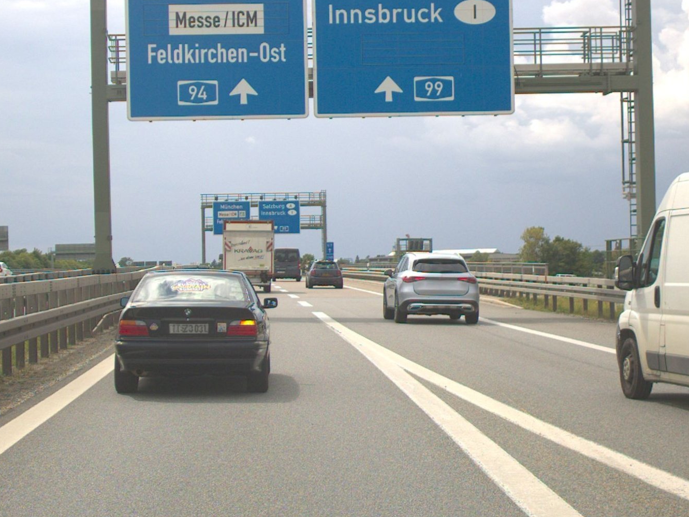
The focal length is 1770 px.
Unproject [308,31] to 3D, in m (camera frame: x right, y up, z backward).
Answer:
(-0.96, 5.93, -46.71)

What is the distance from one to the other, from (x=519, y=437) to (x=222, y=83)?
3263cm

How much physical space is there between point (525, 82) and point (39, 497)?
3712 cm

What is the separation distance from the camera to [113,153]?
46833 mm

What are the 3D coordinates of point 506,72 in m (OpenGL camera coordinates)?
(4.27, 4.89, -47.00)

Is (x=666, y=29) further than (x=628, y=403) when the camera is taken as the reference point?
Yes

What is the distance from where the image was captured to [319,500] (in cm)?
1090

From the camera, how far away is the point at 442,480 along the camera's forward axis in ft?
39.0

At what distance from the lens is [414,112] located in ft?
154

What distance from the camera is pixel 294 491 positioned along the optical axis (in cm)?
1143

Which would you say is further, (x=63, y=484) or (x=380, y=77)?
(x=380, y=77)

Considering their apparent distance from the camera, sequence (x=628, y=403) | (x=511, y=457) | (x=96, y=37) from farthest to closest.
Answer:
(x=96, y=37), (x=628, y=403), (x=511, y=457)

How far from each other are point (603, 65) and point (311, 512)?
126 ft

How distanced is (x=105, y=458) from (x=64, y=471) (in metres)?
0.83

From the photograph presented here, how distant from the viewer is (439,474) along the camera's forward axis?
489 inches

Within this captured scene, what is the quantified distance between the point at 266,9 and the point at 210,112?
10.0 ft

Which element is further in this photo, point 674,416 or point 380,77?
point 380,77

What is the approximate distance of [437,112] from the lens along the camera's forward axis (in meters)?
46.9

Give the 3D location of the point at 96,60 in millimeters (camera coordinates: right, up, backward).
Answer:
(-6506, 5160, -46397)

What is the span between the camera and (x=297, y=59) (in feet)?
153

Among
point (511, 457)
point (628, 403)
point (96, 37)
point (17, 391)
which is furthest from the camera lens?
point (96, 37)

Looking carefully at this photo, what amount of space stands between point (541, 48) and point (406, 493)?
1456 inches

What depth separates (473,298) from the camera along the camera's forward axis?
39219mm
